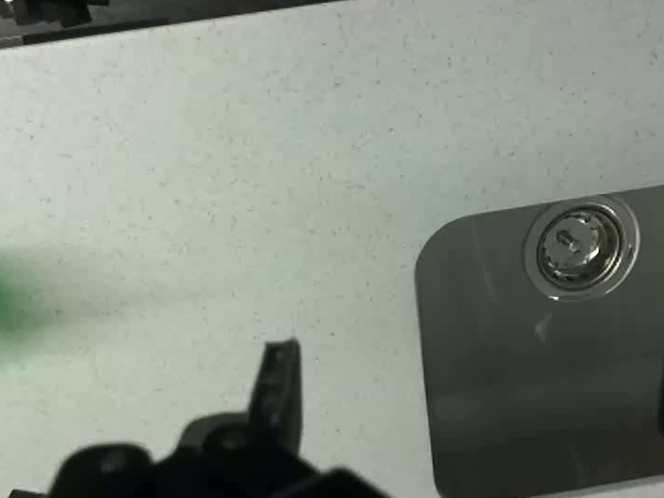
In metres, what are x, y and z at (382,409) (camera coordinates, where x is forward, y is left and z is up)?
(0.524, -0.039, -0.124)

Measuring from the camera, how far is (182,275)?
481 mm

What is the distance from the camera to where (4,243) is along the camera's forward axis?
0.465 m

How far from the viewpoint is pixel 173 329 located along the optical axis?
1.621 feet

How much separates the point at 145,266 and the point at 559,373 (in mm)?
323

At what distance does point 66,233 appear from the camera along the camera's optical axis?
1.527 feet

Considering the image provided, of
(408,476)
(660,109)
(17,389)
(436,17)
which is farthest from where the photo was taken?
(408,476)

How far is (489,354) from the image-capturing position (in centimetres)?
52.0

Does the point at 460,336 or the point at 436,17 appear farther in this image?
the point at 460,336

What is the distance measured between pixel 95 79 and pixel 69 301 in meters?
0.154

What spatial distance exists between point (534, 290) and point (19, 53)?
378mm

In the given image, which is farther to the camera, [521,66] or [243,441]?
[521,66]

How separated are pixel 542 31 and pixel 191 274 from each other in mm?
283

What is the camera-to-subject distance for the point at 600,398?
54.2cm

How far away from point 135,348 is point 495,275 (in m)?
0.267

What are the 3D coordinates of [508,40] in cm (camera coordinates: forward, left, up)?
(44.5, -11.3, 13.3)

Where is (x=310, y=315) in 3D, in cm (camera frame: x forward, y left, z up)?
(49.7, 1.6, -4.9)

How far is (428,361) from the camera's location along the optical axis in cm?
51.7

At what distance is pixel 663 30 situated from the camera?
450mm

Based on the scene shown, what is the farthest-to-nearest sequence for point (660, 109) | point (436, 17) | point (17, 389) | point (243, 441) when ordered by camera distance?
point (17, 389) → point (660, 109) → point (436, 17) → point (243, 441)

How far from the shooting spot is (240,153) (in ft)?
1.495

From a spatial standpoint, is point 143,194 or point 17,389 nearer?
point 143,194

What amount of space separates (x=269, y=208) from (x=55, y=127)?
0.143 meters
